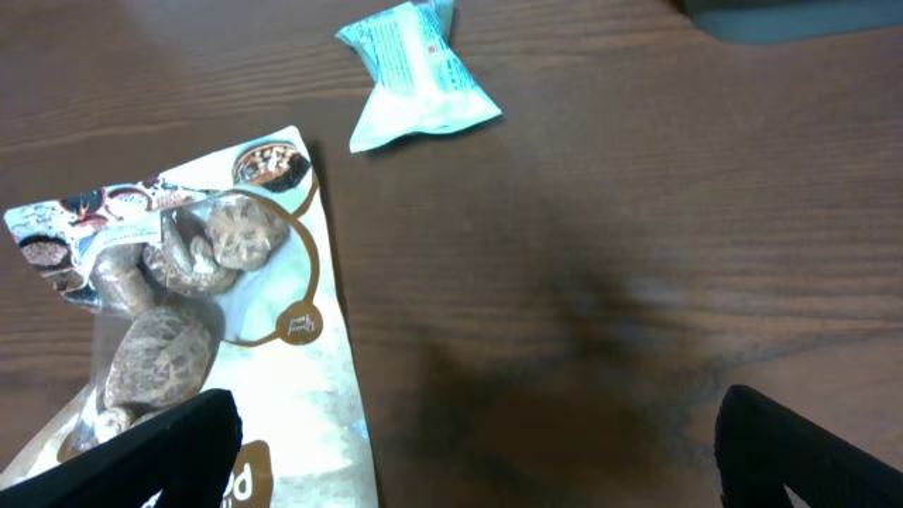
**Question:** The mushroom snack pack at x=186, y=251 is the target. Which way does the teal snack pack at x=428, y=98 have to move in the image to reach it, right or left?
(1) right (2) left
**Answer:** (2)

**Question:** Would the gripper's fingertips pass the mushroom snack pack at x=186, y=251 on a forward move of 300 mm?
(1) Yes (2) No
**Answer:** (1)

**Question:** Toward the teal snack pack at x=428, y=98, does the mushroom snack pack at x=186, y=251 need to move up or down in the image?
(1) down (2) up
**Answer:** (2)

